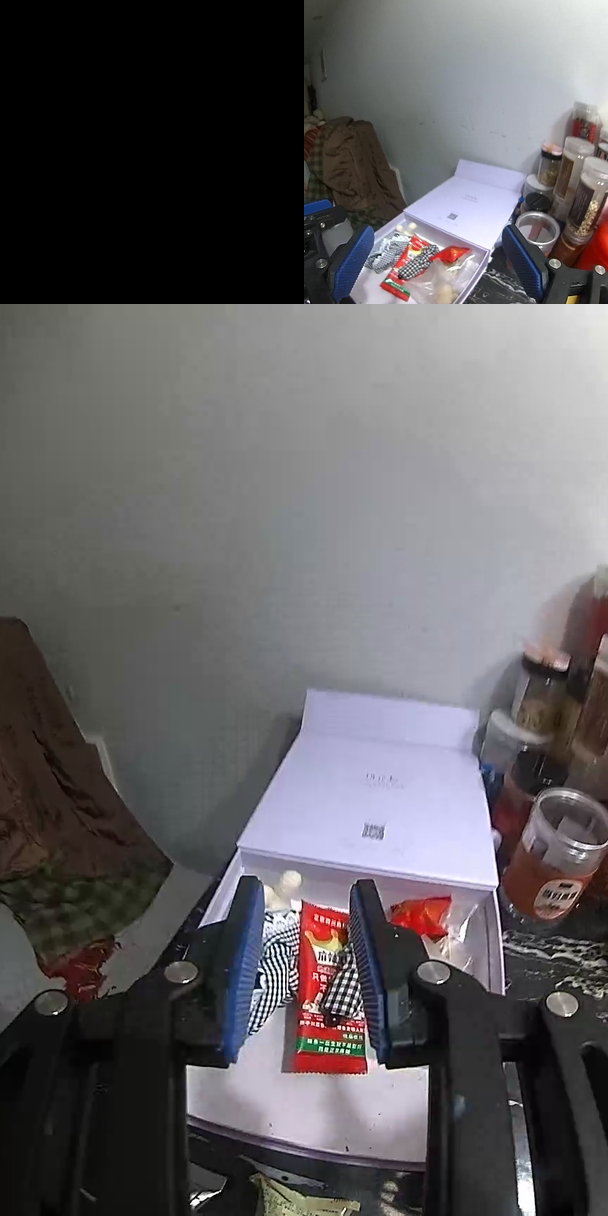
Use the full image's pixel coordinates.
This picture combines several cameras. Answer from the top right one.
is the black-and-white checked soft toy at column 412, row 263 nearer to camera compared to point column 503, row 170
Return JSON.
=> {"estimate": true}
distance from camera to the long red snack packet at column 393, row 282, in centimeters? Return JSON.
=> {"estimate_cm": 24.0}
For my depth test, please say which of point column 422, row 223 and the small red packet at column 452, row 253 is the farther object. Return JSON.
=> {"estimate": "point column 422, row 223"}
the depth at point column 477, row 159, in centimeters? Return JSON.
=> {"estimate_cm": 57.0}
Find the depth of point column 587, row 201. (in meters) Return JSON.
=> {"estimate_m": 0.207}
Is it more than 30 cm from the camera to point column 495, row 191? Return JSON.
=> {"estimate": true}
